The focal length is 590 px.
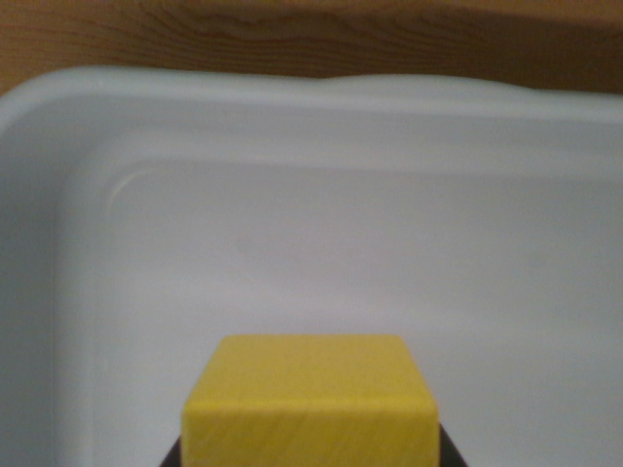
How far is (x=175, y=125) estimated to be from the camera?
0.480 m

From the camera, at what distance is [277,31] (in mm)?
480

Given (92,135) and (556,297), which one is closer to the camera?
(92,135)

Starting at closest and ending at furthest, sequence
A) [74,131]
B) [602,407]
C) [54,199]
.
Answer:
[74,131]
[54,199]
[602,407]

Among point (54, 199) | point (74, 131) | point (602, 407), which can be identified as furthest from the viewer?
point (602, 407)

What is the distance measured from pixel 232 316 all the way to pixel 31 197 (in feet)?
0.590

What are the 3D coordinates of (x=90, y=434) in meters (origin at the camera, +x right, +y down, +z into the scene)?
(-0.193, 0.167, 0.515)

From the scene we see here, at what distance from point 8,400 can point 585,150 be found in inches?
19.25

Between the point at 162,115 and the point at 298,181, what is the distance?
120mm

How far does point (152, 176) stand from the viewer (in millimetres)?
487

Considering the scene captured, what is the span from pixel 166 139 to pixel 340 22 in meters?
0.168

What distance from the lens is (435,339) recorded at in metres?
0.506

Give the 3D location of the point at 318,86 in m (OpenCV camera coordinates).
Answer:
(0.002, -0.096, 0.370)

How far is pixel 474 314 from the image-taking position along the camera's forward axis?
1.654 feet

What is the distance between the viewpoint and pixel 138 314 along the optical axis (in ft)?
1.648

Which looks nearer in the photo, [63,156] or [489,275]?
[63,156]

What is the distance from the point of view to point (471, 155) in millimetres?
486

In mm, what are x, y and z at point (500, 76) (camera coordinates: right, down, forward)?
(152, -134, 491)

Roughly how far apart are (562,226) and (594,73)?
0.127m

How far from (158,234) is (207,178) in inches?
2.48

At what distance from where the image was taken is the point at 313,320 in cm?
50.3

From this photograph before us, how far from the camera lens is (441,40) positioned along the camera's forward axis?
1.587 feet

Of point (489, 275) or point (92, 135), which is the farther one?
point (489, 275)
